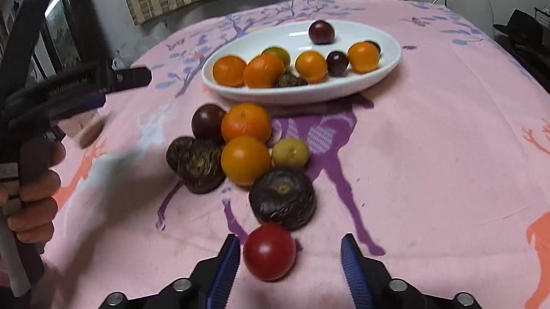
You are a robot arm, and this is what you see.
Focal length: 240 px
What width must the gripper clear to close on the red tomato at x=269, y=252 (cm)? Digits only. 3.0
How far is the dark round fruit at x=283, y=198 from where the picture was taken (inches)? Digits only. 5.6
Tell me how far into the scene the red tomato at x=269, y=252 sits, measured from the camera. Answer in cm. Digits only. 12.0
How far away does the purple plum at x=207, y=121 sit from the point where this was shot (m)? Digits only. 0.202
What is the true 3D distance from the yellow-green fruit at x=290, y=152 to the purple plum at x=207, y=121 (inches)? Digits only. 3.5
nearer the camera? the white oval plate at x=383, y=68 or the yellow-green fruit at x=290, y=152 yellow-green fruit
